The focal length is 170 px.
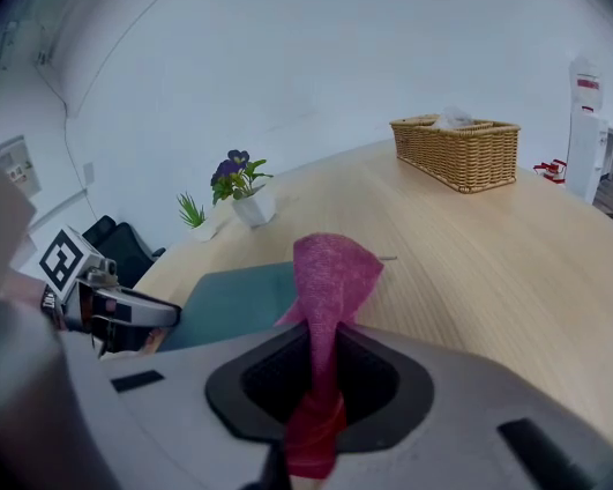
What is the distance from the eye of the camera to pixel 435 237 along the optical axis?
160mm

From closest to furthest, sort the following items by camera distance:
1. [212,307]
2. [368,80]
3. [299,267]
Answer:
[299,267]
[212,307]
[368,80]

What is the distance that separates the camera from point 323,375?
90 mm

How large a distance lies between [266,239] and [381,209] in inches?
7.90

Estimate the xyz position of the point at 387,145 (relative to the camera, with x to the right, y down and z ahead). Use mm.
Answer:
(323, -405, 593)

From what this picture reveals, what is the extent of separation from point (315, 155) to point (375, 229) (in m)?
0.752

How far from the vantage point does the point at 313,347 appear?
0.307 ft

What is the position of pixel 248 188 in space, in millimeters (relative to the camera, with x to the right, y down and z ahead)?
(-116, -110, 328)

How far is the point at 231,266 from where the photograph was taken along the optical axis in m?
0.280

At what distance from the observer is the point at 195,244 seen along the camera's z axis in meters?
0.451

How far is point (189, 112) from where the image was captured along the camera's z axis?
2.384 feet

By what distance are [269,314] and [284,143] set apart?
0.874 meters

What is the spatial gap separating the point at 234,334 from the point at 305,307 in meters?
0.094

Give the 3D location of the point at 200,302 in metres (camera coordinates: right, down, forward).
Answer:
(-0.143, 0.077, 0.211)

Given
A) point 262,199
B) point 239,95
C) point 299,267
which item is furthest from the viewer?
point 239,95

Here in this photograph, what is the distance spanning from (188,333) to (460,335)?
0.850 feet

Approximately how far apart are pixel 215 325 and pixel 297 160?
860 mm

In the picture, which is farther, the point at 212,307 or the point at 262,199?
the point at 262,199

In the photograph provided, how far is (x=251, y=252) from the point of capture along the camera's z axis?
29.1 centimetres

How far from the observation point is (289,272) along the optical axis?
0.192 m

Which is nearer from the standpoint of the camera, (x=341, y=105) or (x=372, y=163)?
(x=372, y=163)

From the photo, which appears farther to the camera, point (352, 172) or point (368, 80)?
point (368, 80)

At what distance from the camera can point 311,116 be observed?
71.3 cm
